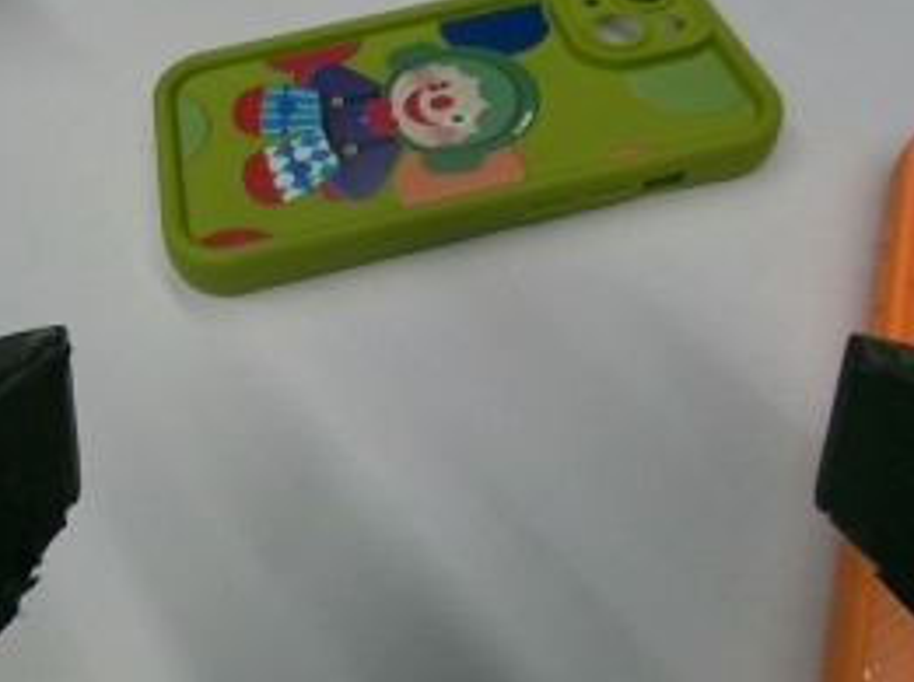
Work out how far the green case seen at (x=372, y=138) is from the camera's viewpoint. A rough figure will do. approximately 19 centimetres
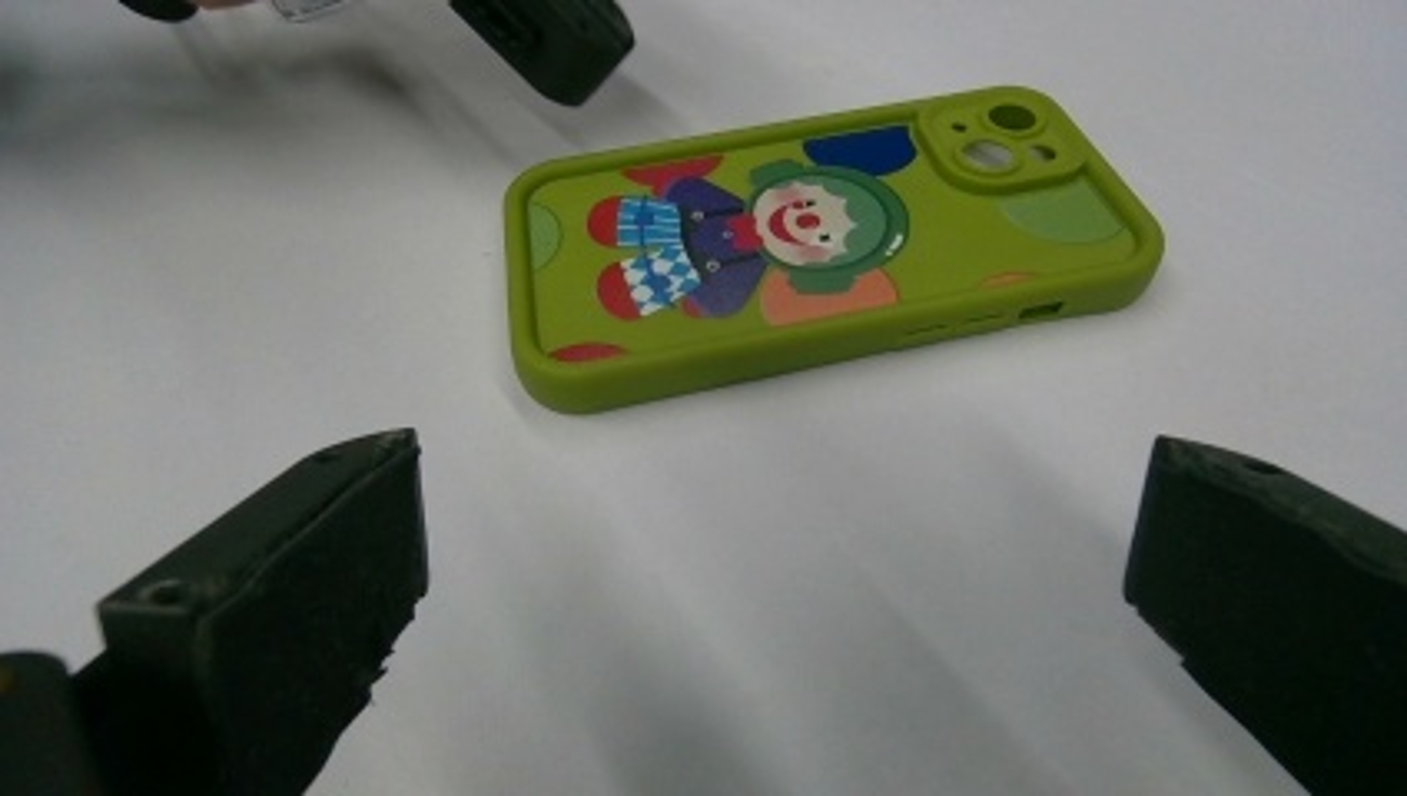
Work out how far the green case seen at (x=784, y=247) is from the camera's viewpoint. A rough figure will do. approximately 17 centimetres
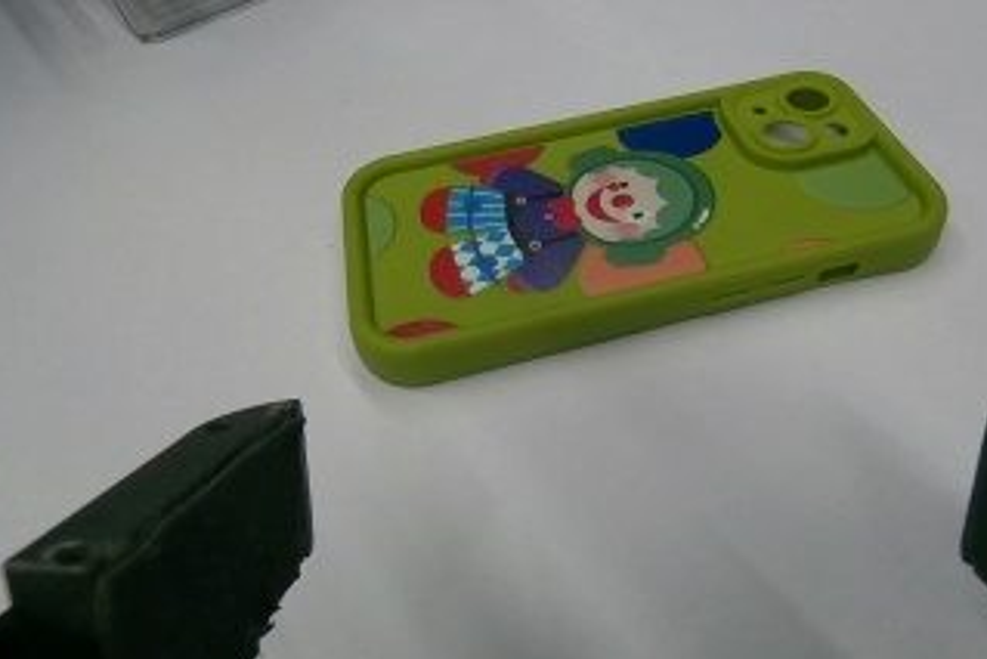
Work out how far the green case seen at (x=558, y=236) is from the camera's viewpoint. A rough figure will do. approximately 17 centimetres
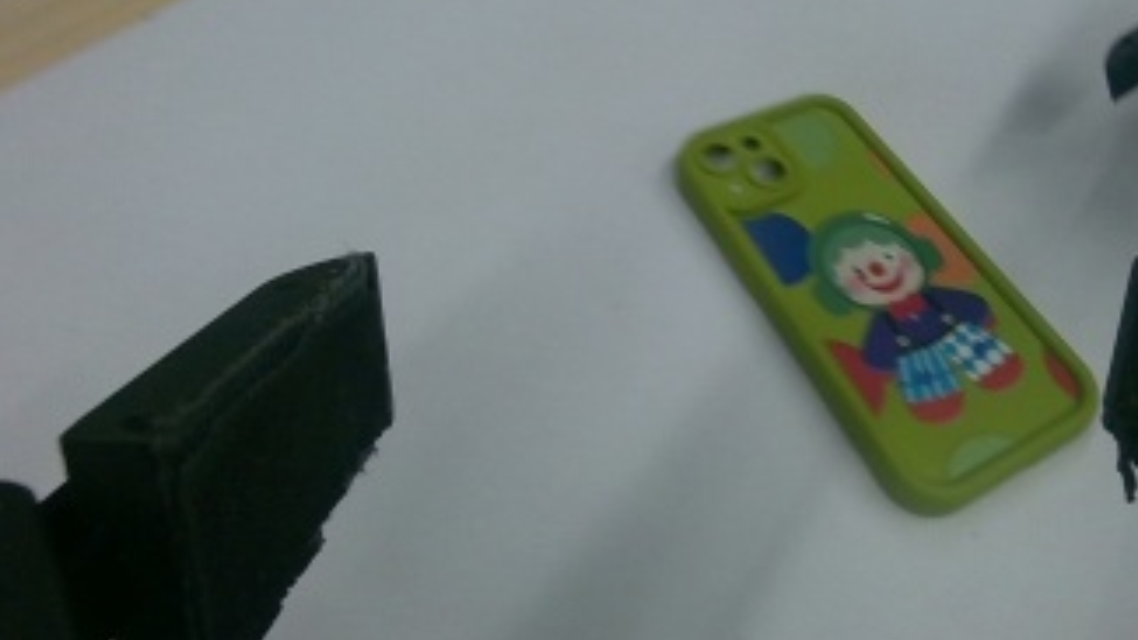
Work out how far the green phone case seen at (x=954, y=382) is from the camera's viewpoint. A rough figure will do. approximately 23 centimetres
